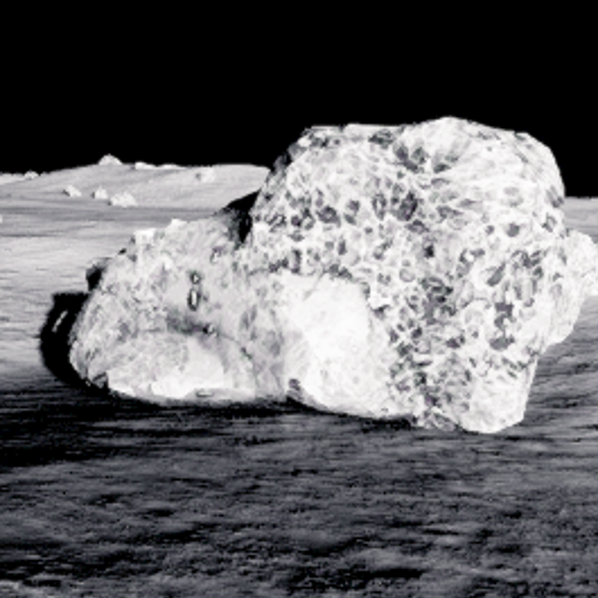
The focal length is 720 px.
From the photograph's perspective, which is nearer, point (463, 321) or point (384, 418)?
point (463, 321)

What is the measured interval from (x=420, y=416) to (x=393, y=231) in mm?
4667

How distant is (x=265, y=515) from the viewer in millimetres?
11643

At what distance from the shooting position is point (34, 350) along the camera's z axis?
33822mm

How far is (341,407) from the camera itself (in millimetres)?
17628

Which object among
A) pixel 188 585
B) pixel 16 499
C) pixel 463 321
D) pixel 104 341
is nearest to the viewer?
pixel 188 585

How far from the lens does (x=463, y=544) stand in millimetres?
10983

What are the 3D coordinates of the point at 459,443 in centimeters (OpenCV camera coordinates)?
(371, 349, 1736)

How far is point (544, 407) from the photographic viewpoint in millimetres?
21340

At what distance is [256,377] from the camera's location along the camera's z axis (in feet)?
59.7

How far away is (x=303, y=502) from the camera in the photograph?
12.5 m

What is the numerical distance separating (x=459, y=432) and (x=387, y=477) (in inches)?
179

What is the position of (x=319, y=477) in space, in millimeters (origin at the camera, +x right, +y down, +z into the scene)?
(388, 3574, 14137)

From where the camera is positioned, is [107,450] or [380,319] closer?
[107,450]

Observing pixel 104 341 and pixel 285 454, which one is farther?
pixel 104 341

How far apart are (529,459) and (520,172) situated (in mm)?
6277

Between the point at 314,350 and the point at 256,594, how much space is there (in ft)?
28.6

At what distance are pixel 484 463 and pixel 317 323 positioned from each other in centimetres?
481

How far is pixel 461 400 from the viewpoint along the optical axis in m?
17.8

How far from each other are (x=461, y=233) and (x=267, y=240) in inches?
177

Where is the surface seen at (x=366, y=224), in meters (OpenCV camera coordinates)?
(1.46, -1.57, 17.65)

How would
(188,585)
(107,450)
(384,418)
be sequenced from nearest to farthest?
(188,585) < (107,450) < (384,418)

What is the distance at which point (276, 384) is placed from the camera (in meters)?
17.7
